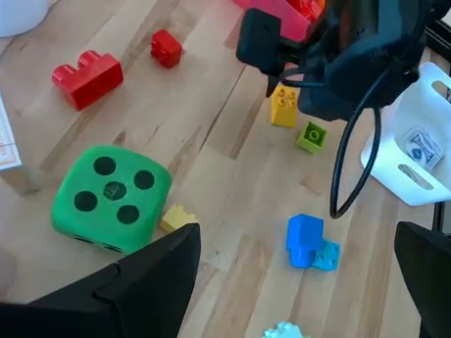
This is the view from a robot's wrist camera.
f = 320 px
**Question:** depth of the green die at (116, 185)
Use cm. No need to be exact. Say it as you would aloud.
**Answer:** Twenty-six centimetres.

**Question:** 5 centimetres of clearance, enough for the green die at (116, 185)? Reply YES or NO.
**Answer:** NO.

